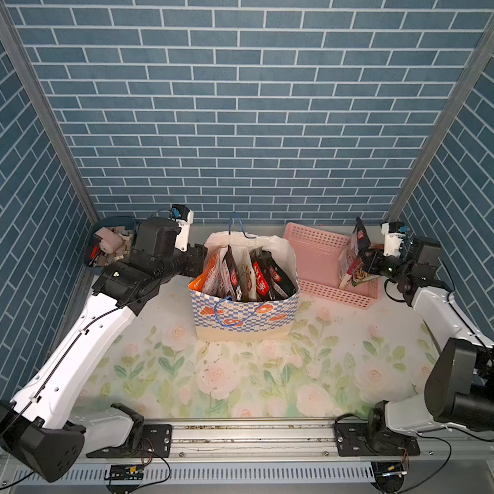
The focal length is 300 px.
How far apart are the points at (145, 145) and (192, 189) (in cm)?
22.8
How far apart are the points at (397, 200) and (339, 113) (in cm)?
46.0
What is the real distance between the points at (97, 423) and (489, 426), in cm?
61.7
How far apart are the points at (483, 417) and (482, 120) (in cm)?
76.1
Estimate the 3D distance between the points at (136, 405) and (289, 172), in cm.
87.7
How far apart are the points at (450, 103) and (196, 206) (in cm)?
87.7
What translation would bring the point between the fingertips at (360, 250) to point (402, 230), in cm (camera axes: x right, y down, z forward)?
6.0, -5.1, -11.2
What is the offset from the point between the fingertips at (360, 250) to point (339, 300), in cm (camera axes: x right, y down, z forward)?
-2.6, 16.3, 10.5
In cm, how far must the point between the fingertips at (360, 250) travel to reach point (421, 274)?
22.7
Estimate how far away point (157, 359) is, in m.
0.89
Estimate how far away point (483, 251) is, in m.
0.80
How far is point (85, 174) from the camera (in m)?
1.09
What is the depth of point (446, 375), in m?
0.45
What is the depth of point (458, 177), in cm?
89.4
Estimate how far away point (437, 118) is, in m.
0.94
